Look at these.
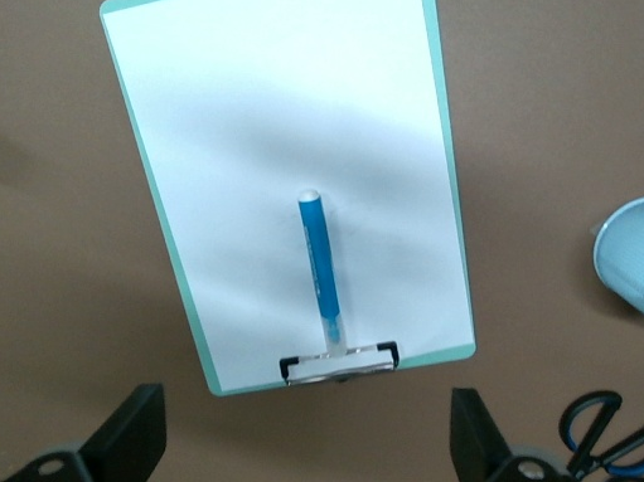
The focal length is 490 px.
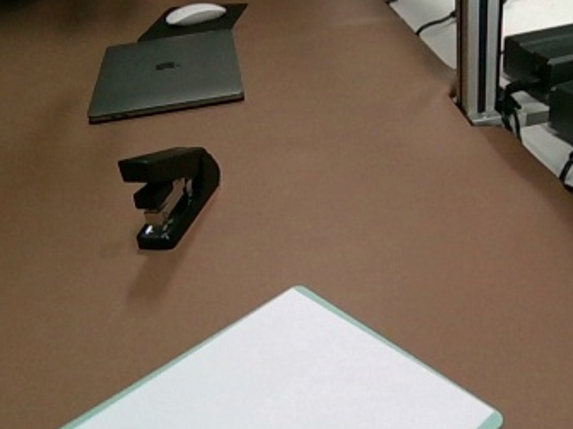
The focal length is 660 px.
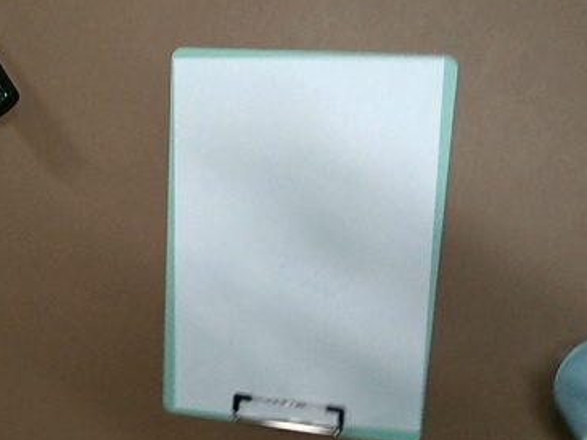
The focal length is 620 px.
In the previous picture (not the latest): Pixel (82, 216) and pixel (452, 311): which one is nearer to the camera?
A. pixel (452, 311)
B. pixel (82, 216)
A
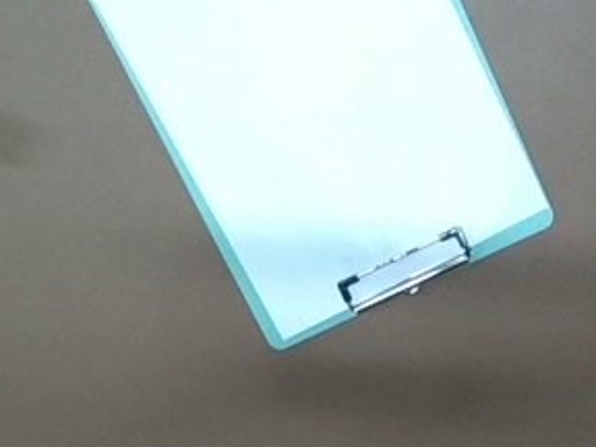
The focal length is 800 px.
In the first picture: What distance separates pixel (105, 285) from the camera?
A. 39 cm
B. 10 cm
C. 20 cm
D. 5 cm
A
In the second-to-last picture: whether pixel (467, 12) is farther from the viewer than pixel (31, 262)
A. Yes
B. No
B
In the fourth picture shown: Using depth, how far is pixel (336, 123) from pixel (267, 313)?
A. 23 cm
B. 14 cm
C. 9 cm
B
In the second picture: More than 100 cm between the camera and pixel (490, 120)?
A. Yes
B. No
B
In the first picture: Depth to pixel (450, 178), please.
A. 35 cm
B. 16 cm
A
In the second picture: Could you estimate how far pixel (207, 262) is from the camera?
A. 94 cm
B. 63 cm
B
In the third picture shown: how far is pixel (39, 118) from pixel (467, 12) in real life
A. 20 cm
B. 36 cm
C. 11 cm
B
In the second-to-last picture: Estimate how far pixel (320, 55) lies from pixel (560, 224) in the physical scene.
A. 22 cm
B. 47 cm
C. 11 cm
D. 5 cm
A
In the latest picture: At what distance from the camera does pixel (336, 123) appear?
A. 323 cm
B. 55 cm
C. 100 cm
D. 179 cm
B
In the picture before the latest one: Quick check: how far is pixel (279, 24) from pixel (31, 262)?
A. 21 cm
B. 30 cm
B
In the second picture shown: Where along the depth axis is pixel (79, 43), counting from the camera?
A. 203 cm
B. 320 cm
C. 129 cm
C
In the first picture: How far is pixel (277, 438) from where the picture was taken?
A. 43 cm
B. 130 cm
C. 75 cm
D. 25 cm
A
